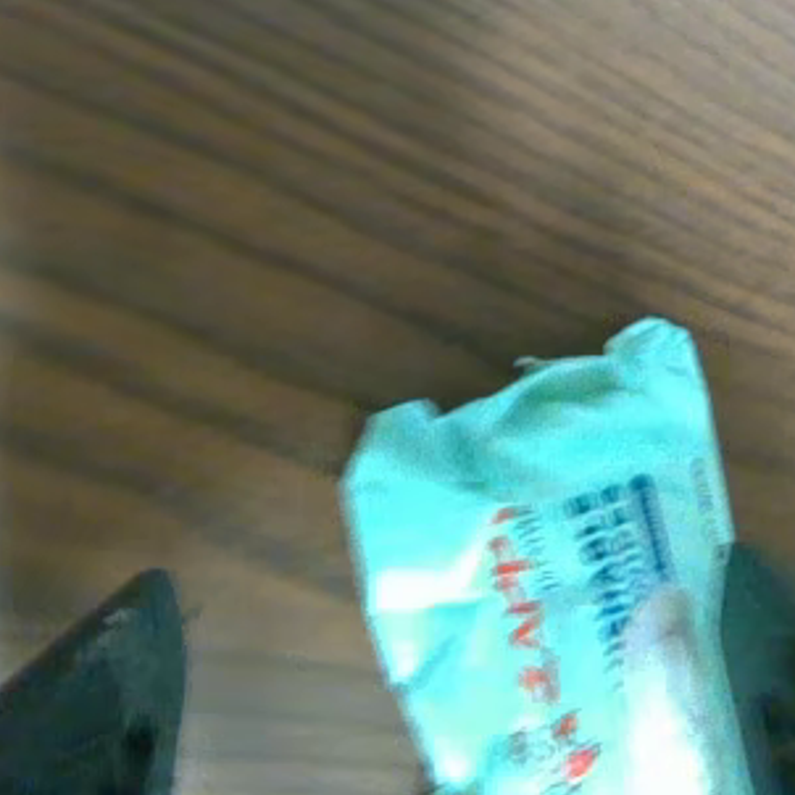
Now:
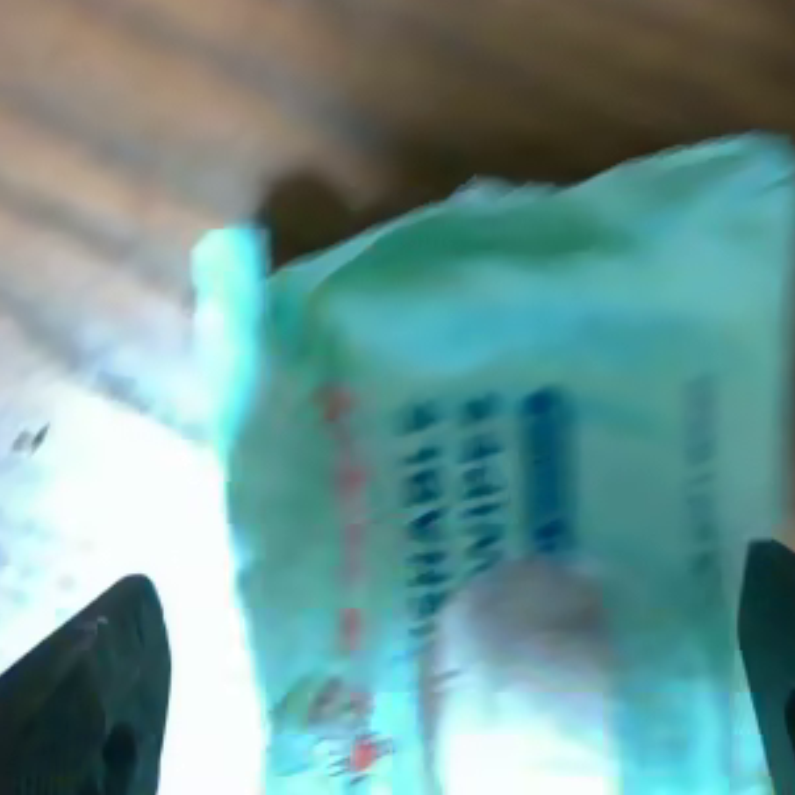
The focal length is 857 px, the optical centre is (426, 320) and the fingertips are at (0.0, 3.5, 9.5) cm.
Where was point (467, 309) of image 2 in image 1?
[574, 433]
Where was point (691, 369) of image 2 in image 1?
[690, 454]
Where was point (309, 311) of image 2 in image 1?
[487, 445]
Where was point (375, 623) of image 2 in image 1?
[569, 661]
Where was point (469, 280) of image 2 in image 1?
[563, 416]
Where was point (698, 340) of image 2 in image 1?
[688, 436]
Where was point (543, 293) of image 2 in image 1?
[606, 419]
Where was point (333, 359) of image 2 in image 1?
[510, 477]
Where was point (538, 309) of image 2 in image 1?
[608, 429]
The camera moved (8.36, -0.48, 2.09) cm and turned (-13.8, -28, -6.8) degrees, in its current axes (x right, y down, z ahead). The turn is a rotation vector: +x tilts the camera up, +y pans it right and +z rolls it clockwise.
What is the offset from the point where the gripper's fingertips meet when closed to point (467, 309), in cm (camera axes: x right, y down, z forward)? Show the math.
Same point in image 1: (574, 433)
Lens distortion: small
Without the rotation = (574, 433) rotated by (13.8, 28, 6.8) degrees = (1083, 274)
Parallax in x = 1083 - 467 = 616 px
Pixels from centre = 1083 - 426 = 657 px
Depth = (focal length × move right - pixels from centre × move ahead) / parallax = (857 × 8.36 - 657 × 2.09) / 616 = (7164.52 - 1373.13) / 616 = 5791.39 / 616 = 9.4 cm
Right of the camera = (x - centre x) × depth / focal length = (467 - 426) × 9.4 / 857 = 0.4 cm
Down from the camera = (y - centre y) × depth / focal length = (309 - 320) × 9.4 / 857 = -0.1 cm
From the fingertips = (right, down, depth) - fingertips = (0.4, -0.1, 9.4) - (0.0, 3.5, 9.5) = (0.4, -3.6, -0.1) cm
Between the fingers? no
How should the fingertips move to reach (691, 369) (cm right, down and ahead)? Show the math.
Same point in image 1: (690, 454)
Lens distortion: small
Without the rotation = (690, 454) rotated by (13.8, 28, 6.8) degrees = (1263, 323)
Parallax in x = 1263 - 691 = 572 px
Pixels from centre = 1263 - 426 = 837 px
Depth = (focal length × move right - pixels from centre × move ahead) / parallax = (857 × 8.36 - 837 × 2.09) / 572 = (7164.52 - 1749.33) / 572 = 5415.19 / 572 = 9.5 cm
Right of the camera = (x - centre x) × depth / focal length = (691 - 426) × 9.5 / 857 = 2.9 cm
Down from the camera = (y - centre y) × depth / focal length = (369 - 320) × 9.5 / 857 = 0.5 cm
From the fingertips = (right, down, depth) - fingertips = (2.9, 0.5, 9.5) - (0.0, 3.5, 9.5) = (2.9, -3.0, 0.0) cm
Between the fingers? no
